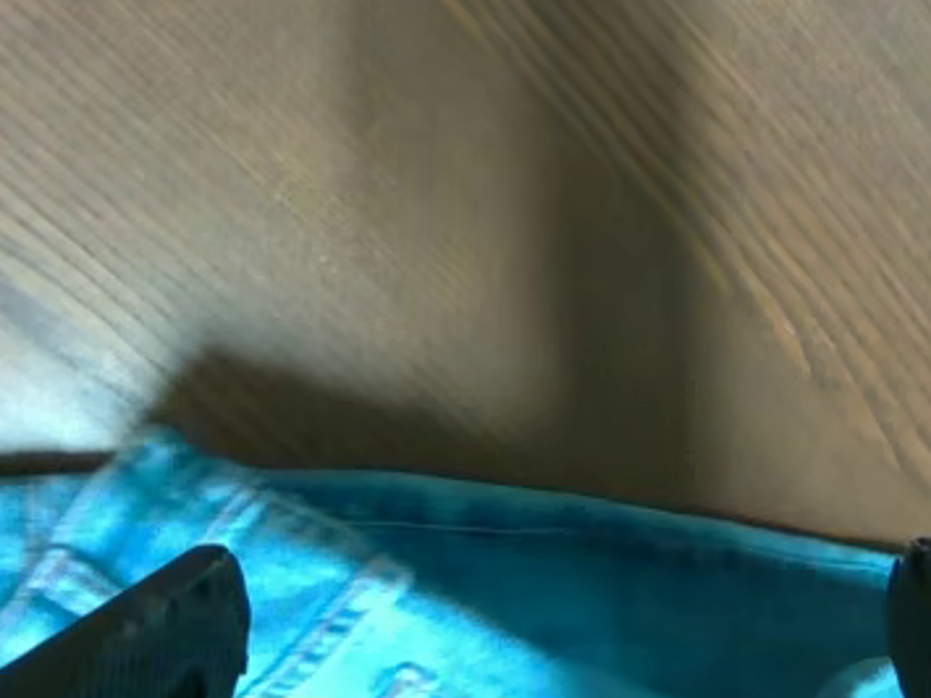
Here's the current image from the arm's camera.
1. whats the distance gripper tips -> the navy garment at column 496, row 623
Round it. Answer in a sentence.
The fingertips are 27 centimetres from the navy garment at column 496, row 623.
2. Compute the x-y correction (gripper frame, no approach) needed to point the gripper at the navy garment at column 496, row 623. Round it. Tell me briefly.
It's 3 centimetres left and 20 centimetres down.
